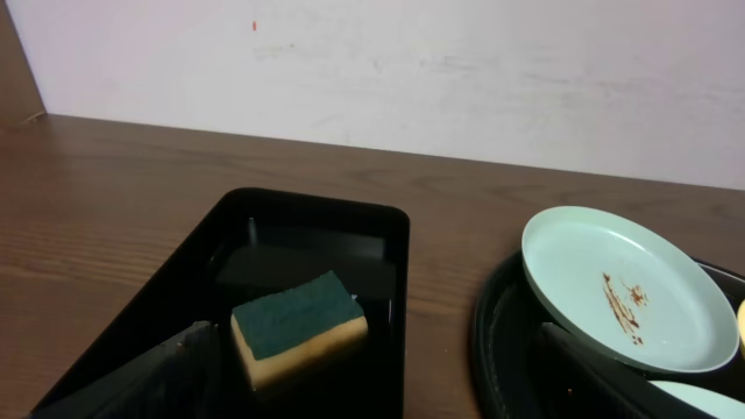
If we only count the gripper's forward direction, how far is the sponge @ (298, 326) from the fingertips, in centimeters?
12.9 cm
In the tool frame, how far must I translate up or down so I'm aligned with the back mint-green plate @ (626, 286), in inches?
5.8 in down
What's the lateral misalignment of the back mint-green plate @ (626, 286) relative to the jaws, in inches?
9.3 in to the right
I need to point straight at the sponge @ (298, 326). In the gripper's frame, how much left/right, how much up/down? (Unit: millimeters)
53 mm to the left, 116 mm down
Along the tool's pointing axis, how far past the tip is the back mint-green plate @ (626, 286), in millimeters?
213 mm
